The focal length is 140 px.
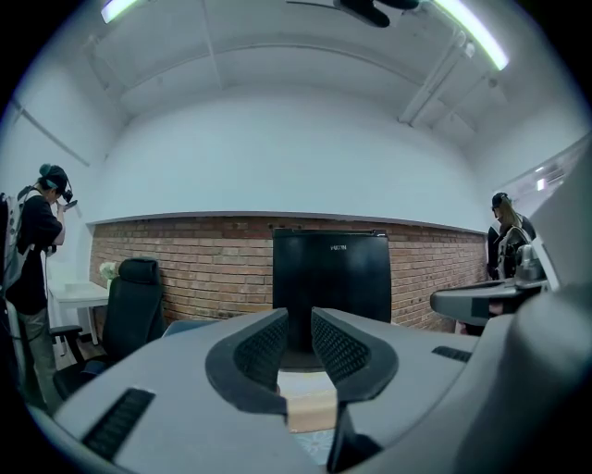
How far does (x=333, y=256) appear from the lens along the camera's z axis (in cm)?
44.2

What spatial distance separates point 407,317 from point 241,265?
1360 millimetres

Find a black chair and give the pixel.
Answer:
[133,296]

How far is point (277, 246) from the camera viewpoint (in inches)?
17.30

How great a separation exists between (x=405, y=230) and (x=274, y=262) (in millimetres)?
1184

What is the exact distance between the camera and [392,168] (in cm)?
100.8

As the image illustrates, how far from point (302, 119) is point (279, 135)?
305mm

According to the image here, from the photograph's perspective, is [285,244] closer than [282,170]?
Yes

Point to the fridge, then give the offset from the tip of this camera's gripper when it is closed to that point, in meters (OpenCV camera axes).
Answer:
(330, 278), offset (0.097, 0.073, 0.318)

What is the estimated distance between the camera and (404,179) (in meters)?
1.00

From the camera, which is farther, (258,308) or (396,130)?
(396,130)

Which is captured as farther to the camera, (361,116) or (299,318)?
(361,116)

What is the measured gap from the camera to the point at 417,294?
93.8cm

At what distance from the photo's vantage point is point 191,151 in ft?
2.87

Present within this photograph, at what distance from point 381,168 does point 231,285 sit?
4.753 ft

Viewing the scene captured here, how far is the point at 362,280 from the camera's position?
435 millimetres

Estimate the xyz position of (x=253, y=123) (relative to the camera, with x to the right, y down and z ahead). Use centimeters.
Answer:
(-37.4, -98.4, 96.8)

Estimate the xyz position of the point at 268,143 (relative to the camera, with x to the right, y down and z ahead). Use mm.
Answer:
(-220, -720, 933)

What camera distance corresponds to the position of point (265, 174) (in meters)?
0.88
